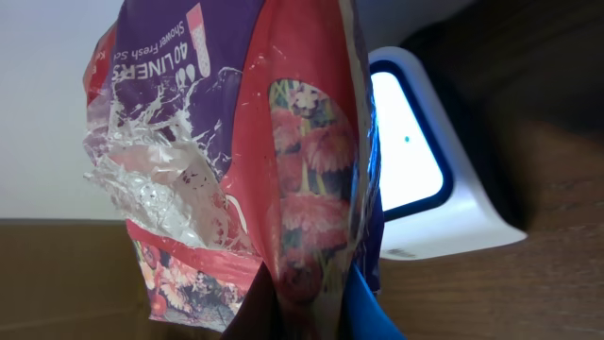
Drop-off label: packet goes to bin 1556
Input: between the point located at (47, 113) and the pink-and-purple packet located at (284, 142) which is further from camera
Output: the point located at (47, 113)
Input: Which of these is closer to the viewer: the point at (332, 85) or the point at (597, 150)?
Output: the point at (332, 85)
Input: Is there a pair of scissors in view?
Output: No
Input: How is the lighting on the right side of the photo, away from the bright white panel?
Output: Dim and shadowy
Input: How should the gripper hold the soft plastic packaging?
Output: Gently but firmly, without tearing it
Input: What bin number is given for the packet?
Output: 1556
